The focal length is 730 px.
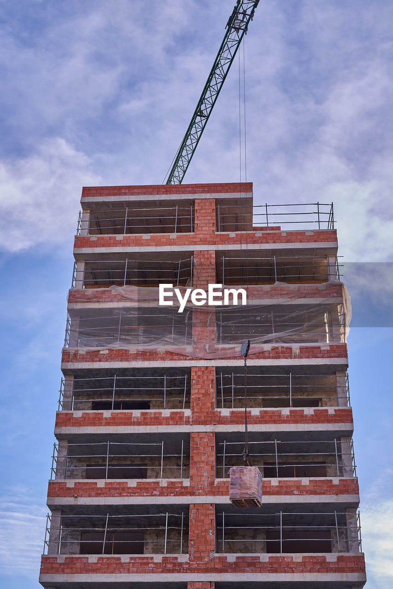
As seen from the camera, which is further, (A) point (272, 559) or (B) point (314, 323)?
(B) point (314, 323)

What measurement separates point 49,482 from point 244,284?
1380 cm

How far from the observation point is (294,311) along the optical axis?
109ft

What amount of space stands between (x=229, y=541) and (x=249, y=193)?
16227 mm

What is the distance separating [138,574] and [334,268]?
16367 millimetres

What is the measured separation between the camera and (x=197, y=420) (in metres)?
30.2

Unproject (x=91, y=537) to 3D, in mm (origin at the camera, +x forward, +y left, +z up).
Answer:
(31000, 4477, -10336)

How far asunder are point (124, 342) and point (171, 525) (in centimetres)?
817

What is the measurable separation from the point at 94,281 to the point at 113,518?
43.4ft

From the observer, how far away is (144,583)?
27.3m

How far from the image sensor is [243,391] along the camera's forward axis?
3306 cm

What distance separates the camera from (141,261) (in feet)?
116

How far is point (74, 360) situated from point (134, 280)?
7.28 meters

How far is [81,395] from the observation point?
110 ft

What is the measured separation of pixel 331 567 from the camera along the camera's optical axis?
27.1 metres

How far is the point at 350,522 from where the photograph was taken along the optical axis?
28797 mm

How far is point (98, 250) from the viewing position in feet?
114

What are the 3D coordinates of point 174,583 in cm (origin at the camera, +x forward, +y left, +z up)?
(2727, 82, -1081)

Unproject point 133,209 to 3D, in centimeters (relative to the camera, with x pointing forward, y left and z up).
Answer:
(3662, 318, 427)
